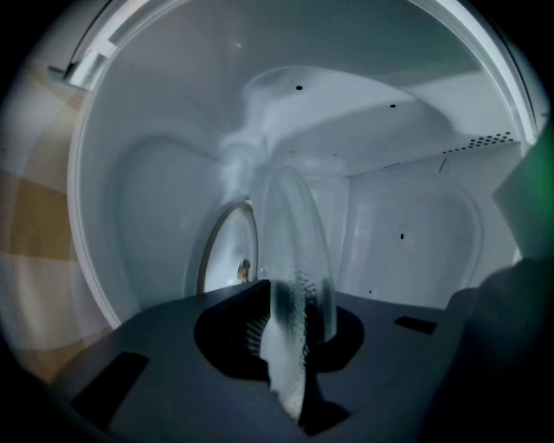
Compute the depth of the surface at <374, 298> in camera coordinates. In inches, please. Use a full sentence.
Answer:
The camera sees the surface at <374, 298> at a depth of 6.1 inches.
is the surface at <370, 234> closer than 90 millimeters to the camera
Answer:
Nope
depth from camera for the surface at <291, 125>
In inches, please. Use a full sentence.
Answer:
From the viewpoint of this photo, the surface at <291, 125> is 4.0 inches away.
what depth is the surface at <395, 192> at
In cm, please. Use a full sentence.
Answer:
Seen from the camera, the surface at <395, 192> lies at a depth of 12.4 centimeters.
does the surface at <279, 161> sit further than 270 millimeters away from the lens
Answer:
Nope
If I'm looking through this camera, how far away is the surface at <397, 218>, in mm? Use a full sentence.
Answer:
From the lens, the surface at <397, 218> is about 127 millimeters away.
